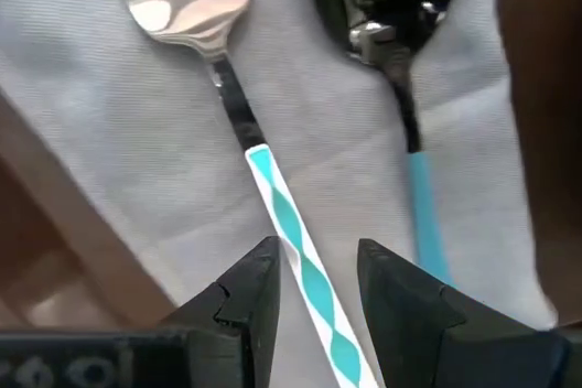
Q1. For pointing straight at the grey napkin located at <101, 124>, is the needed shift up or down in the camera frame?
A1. up

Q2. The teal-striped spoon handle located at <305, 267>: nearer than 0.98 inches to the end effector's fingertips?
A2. yes

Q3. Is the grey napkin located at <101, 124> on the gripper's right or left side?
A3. left

